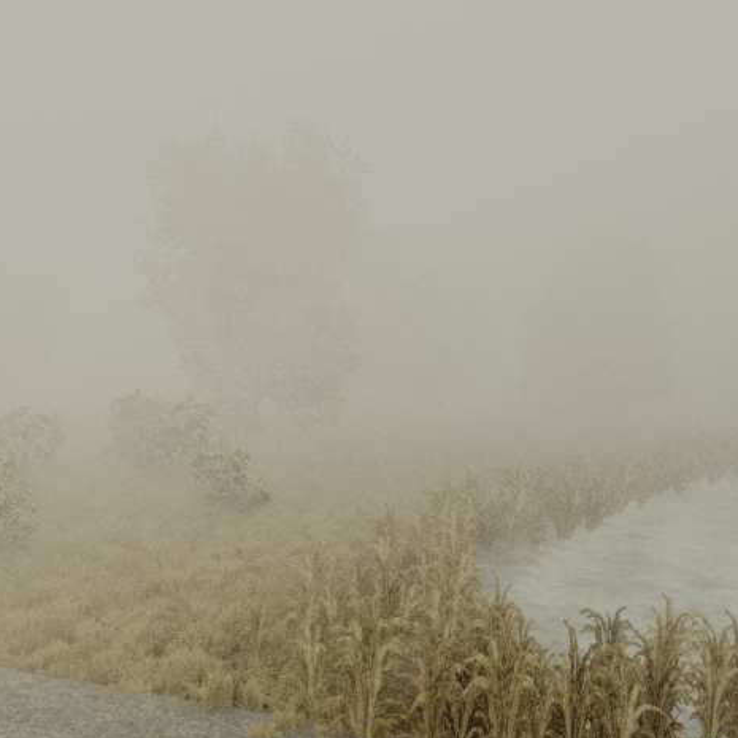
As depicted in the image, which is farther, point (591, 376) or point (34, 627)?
point (591, 376)

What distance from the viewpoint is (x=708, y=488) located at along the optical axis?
2343 centimetres

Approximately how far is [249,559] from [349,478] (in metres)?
7.01

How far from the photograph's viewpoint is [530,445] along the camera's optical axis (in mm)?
29174

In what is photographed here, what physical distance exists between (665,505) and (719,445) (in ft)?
29.5

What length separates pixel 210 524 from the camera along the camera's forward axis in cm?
1514

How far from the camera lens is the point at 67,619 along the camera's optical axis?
8.72m

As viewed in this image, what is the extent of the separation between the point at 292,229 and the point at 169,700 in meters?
24.8

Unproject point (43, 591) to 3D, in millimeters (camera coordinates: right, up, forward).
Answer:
(-6265, -4302, 10324)

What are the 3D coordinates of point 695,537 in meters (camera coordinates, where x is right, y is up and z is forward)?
(11.01, -5.64, 16.44)

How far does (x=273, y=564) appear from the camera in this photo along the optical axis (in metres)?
11.8

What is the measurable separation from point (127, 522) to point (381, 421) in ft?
85.5

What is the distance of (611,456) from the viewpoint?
90.7ft

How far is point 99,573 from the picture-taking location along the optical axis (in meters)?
10.8

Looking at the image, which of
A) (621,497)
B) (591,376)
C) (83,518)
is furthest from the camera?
(591,376)

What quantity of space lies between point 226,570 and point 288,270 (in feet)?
79.7

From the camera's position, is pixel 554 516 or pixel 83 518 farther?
pixel 554 516

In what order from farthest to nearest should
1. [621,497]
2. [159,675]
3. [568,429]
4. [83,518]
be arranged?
[568,429]
[621,497]
[83,518]
[159,675]

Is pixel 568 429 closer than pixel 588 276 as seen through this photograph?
Yes

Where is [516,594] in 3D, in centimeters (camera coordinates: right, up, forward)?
(349, -527, 1175)

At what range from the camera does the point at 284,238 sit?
1130 inches
